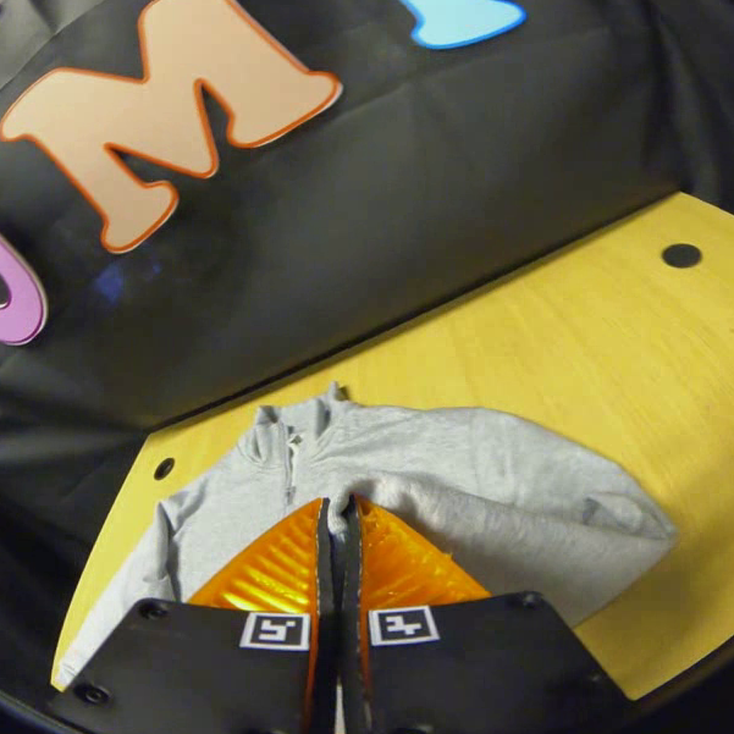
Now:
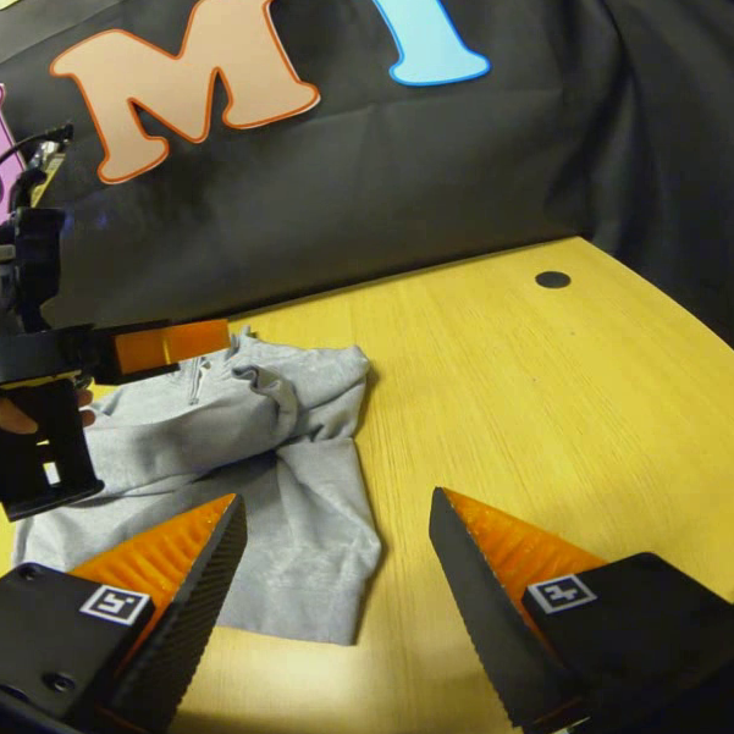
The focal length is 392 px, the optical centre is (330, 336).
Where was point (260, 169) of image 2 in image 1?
[298, 190]
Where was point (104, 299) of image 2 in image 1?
[166, 379]
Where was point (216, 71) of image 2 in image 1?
[199, 84]
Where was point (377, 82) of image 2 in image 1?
[402, 53]
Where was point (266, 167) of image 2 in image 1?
[306, 185]
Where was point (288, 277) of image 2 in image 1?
[372, 312]
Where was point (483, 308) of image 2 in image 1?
[623, 310]
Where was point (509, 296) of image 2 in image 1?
[641, 287]
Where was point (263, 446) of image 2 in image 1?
hidden
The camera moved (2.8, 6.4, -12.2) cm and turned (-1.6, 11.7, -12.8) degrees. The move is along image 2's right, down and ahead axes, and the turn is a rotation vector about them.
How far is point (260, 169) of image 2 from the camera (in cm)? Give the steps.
In image 1: (298, 190)
Lens distortion: too large to triangulate
Estimated depth ≈ 56.6 cm
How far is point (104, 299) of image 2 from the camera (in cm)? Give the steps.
In image 1: (166, 379)
Lens distortion: too large to triangulate
Estimated depth ≈ 67.6 cm
